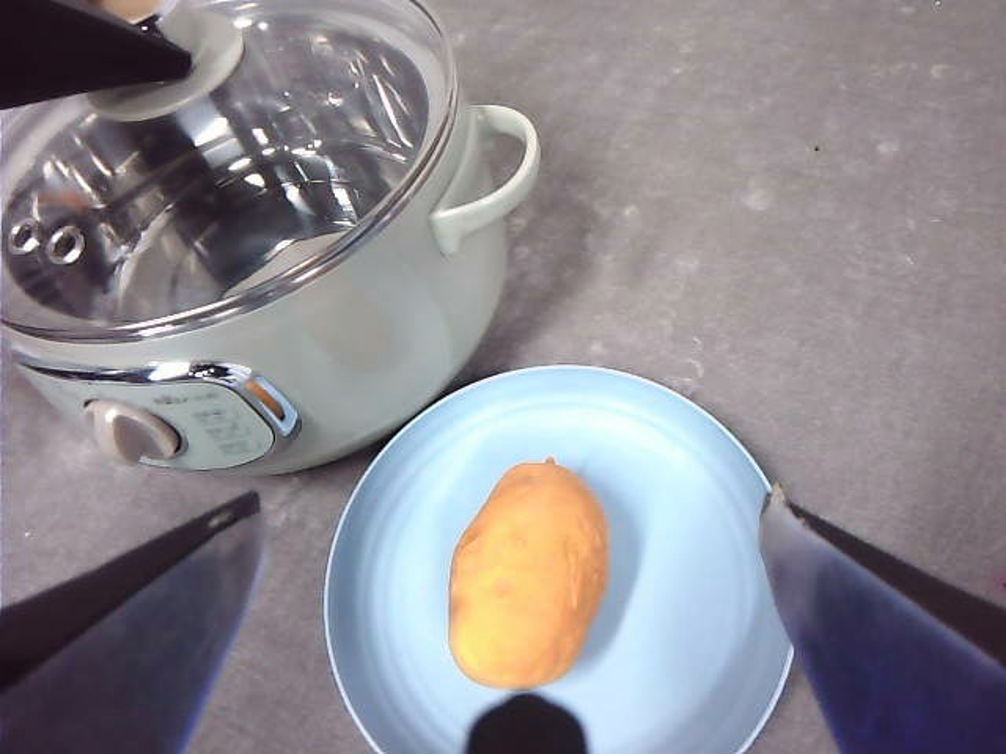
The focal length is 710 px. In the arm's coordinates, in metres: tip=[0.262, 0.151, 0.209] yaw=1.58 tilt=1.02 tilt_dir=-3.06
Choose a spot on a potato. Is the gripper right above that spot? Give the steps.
Potato: at (528, 569)
Where the gripper would land: (567, 728)
Offset right in the image ≈ -0.010 m
Offset up in the image ≈ 0.042 m
Image right, in the arm's axes = (cos(yaw), sin(yaw)) = (cos(1.58), sin(1.58)) = (-0.009, 1.000)
Image up, in the arm's axes = (-sin(yaw), cos(yaw)) = (-1.000, -0.009)
Move = offset right · image right + offset up · image up = -0.010 · (-0.009, 1.000) + 0.042 · (-1.000, -0.009) = (-0.042, -0.010) m
Goal = tip + move = (0.262, 0.151) + (-0.042, -0.010) = (0.220, 0.141) m
Length of the move = √((-0.042)² + (-0.010)²) = 0.043 m
Lined up (within 0.02 m)? 0.043 ≥ 0.02, so no
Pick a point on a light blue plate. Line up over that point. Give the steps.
Light blue plate: at (679, 671)
Where the gripper would land: (567, 728)
Offset right in the image ≈ 0.020 m
Offset up in the image ≈ -0.045 m, after correcting for the viewing angle (in raw pixels, the point is above the landing spot)
Image right, in the arm's axes = (cos(yaw), sin(yaw)) = (cos(1.58), sin(1.58)) = (-0.009, 1.000)
Image up, in the arm's axes = (-sin(yaw), cos(yaw)) = (-1.000, -0.009)
Move = offset right · image right + offset up · image up = 0.020 · (-0.009, 1.000) + (-0.045) · (-1.000, -0.009) = (0.045, 0.020) m
Goal = tip + move = (0.262, 0.151) + (0.045, 0.020) = (0.307, 0.171) m
Length of the move = √(0.045² + 0.020²) = 0.049 m
Lined up already (within 0.02 m)? 0.049 ≥ 0.02, so no
